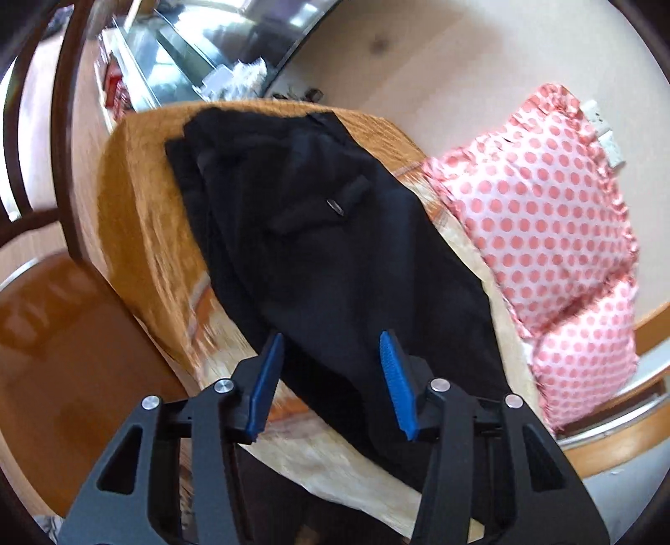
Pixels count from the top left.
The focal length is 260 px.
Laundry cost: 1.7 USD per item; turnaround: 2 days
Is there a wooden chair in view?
Yes, on the left.
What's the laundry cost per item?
1.7 USD
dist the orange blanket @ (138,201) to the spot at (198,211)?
5.9 centimetres.
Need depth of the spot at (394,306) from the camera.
17.5 centimetres.
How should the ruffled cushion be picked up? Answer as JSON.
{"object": "ruffled cushion", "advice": "Pinch a thick part of the soft body and lift gently, without pulling on the ruffled edge."}
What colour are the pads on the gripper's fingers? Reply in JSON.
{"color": "blue"}
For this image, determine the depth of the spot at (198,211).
13.0 centimetres.
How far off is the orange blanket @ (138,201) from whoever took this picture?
13.5 centimetres.
